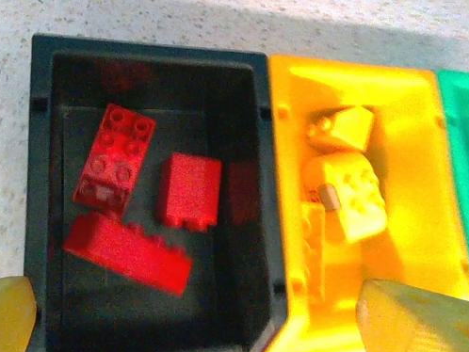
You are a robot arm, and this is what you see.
Panning which way, right or left, would be sensible if you want the yellow bin seen at (420, 251) centred in the shot? right
If this image were split down the middle into two tiles, which tile would lack the yellow bin seen at (420, 251), left or right? left
If I poke the black bin seen at (108, 333) on its left side, will it slide toward the centre of the photo? yes
